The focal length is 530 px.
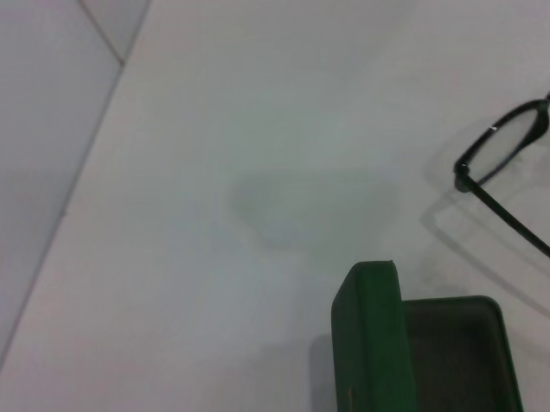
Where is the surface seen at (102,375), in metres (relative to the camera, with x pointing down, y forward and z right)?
(0.100, 0.310, -0.101)

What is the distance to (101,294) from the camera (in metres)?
0.336

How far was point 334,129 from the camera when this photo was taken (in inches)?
14.05

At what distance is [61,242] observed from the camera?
362mm

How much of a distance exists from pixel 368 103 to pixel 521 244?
13.5 centimetres

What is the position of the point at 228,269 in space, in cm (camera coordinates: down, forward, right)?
(3.9, 32.4, -2.9)

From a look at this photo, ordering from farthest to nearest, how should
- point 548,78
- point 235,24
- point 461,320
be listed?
point 235,24
point 548,78
point 461,320

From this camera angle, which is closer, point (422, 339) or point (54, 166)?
point (422, 339)

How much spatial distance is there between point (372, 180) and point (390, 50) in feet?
0.357

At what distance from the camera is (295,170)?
348 millimetres

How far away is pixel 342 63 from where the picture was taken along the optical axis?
0.384 meters

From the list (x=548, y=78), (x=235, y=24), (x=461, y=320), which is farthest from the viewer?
(x=235, y=24)

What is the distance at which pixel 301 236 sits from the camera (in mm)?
324

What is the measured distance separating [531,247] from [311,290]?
12.1cm

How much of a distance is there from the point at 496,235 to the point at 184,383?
0.193 metres

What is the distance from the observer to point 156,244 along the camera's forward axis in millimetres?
345

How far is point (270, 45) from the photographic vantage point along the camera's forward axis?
1.344 feet

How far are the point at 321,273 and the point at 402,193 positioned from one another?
7.0cm

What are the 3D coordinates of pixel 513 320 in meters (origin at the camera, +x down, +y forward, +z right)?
(0.059, 0.273, 0.122)

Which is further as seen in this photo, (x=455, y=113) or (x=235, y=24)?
(x=235, y=24)

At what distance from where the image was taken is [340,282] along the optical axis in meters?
0.304

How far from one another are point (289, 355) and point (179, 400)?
0.066 m

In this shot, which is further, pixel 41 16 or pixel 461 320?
pixel 41 16
